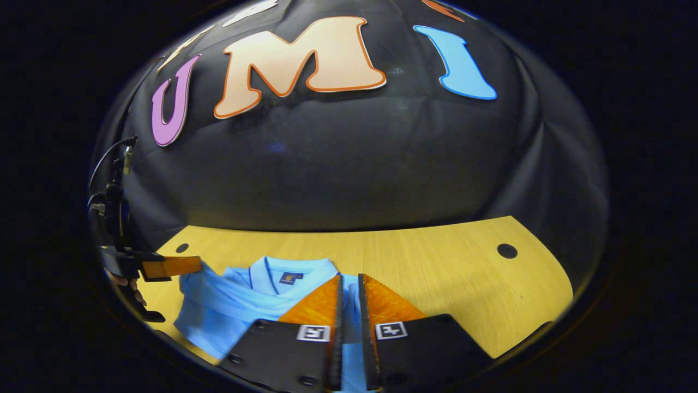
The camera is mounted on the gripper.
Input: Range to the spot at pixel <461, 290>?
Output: 19.8 centimetres.
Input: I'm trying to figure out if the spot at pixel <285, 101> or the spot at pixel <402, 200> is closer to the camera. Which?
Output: The spot at pixel <285, 101>.
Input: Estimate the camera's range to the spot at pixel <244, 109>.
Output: 25.3 centimetres.
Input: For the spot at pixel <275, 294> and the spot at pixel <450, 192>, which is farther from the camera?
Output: The spot at pixel <450, 192>.
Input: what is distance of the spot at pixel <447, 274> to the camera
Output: 23.7 centimetres.
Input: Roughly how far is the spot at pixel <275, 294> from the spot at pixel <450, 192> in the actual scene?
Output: 41.3 centimetres.
